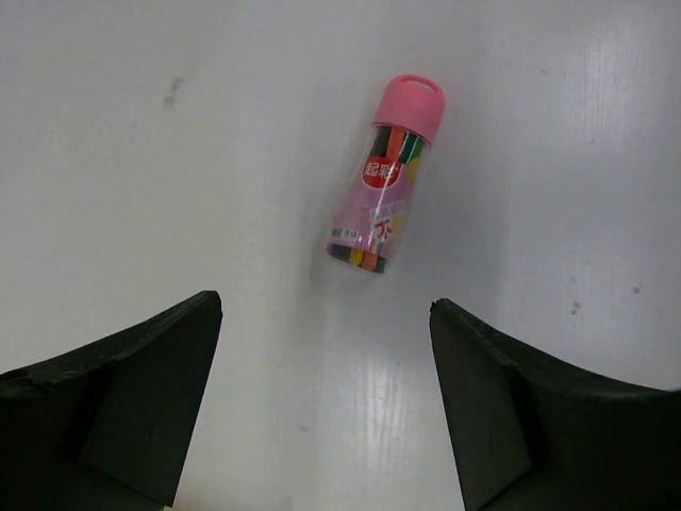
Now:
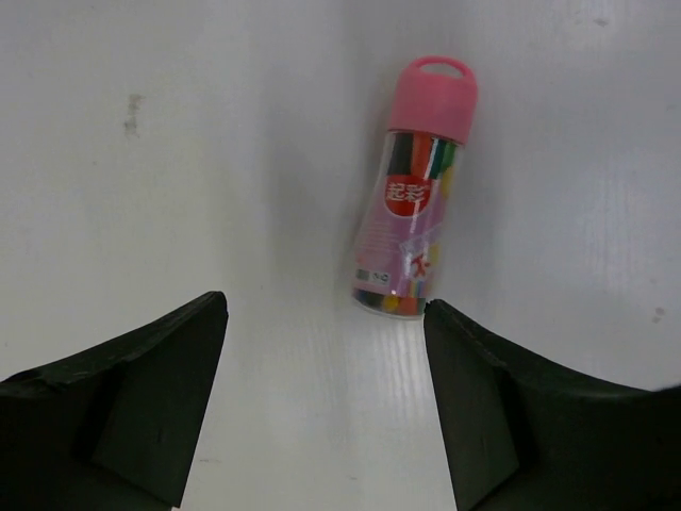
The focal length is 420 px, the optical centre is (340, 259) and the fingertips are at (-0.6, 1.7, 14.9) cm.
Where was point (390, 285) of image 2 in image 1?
[357, 240]
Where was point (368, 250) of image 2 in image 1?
[344, 213]
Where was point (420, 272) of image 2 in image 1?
[383, 234]
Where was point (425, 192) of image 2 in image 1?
[394, 172]
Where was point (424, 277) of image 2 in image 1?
[385, 239]
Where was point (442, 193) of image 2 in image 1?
[408, 176]
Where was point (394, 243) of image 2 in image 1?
[365, 207]
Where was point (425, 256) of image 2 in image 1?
[388, 223]
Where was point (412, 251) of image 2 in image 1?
[378, 216]
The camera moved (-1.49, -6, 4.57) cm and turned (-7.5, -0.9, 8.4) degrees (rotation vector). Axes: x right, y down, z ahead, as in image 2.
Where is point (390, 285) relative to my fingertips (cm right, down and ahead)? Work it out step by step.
In image 1: (357, 240)
Lens distortion: small
Corrected for the turn = (357, 240) rotated by (7.5, 0.9, -8.4) degrees = (357, 182)
Shift in y = 182 - 285 = -103 px
Pixels from centre = 182 - 259 = -77 px
Depth = (focal length * move down - pixels from centre * move ahead) / shift = (420 * (-6) - (-77) * 4.57) / (-103) = (-2520 - (-351.89)) / (-103) = -2168.11 / (-103) = 21.0 cm
Right of the camera = (x - centre x) * depth / focal length = (390 - 340) * 21.0 / 420 = 2.5 cm
Down from the camera = (y - centre y) * depth / focal length = (285 - 259) * 21.0 / 420 = 1.3 cm
Offset = (right, down, depth) - fingertips = (2.5, 1.3, 21.0) - (-0.6, 1.7, 14.9) = (3.1, -0.4, 6.1) cm
Is that point where the fingertips would close? no
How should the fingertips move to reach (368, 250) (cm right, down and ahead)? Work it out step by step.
In image 1: (344, 213)
Lens distortion: small
Corrected for the turn = (344, 213) rotated by (7.5, 0.9, -8.4) degrees = (340, 156)
Shift in y = 156 - 250 = -94 px
Pixels from centre = 156 - 259 = -103 px
Depth = (focal length * move down - pixels from centre * move ahead) / shift = (420 * (-6) - (-103) * 4.57) / (-94) = (-2520 - (-470.71)) / (-94) = -2049.29 / (-94) = 21.8 cm
Right of the camera = (x - centre x) * depth / focal length = (368 - 340) * 21.8 / 420 = 1.5 cm
Down from the camera = (y - centre y) * depth / focal length = (250 - 259) * 21.8 / 420 = -0.5 cm
Offset = (right, down, depth) - fingertips = (1.5, -0.5, 21.8) - (-0.6, 1.7, 14.9) = (2.1, -2.2, 6.9) cm
Is that point where the fingertips would close? no
